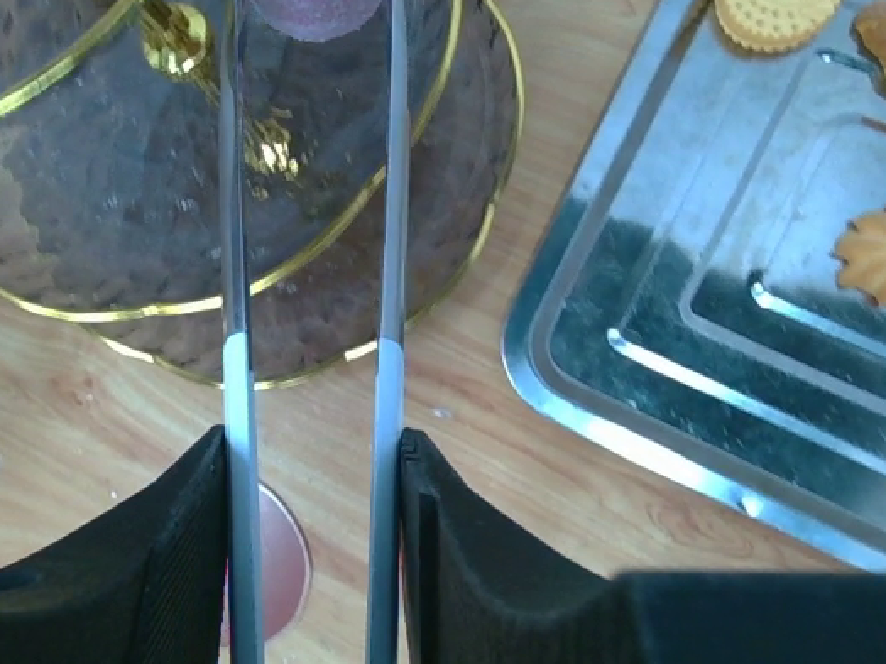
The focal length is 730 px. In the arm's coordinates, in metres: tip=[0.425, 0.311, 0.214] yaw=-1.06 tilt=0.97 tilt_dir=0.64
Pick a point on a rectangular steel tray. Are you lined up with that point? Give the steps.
Rectangular steel tray: pixel (856, 419)
Going straight down, the gripper lands at: (415, 429)
Offset right in the picture ≈ 0.186 m
Offset up in the picture ≈ 0.004 m
Picture right, in the arm's axes = (cos(yaw), sin(yaw)) = (cos(-1.06), sin(-1.06)) = (0.489, -0.872)
Picture up, in the arm's axes = (-sin(yaw), cos(yaw)) = (0.872, 0.489)
Move = offset right × picture right + offset up × picture up = 0.186 × (0.489, -0.872) + 0.004 × (0.872, 0.489) = (0.094, -0.160) m
Target = tip + move = (0.425, 0.311) + (0.094, -0.160) = (0.519, 0.151) m
Distance to move = √(0.094² + (-0.160)²) = 0.186 m
Lined up (within 0.02 m)? 0.186 ≥ 0.02, so no
